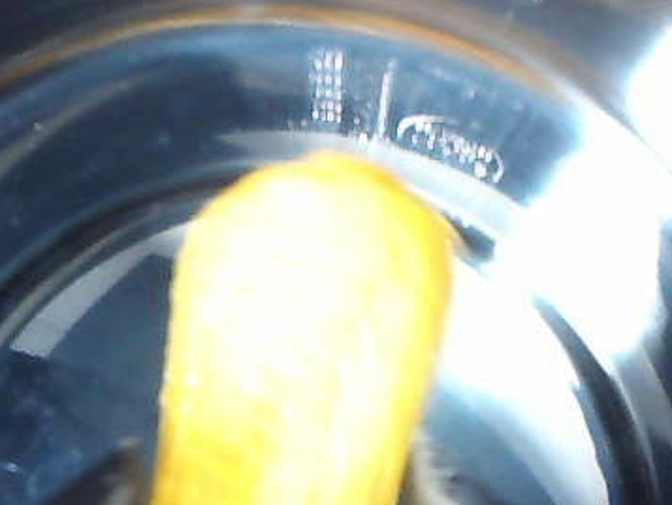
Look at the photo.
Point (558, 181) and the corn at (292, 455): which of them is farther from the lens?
Point (558, 181)

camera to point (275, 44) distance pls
About 14.4 centimetres

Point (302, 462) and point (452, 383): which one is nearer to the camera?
Point (302, 462)

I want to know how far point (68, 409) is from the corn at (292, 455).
About 7.2 centimetres

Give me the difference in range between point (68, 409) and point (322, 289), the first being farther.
About 4.8 centimetres

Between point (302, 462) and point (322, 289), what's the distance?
About 2.3 centimetres

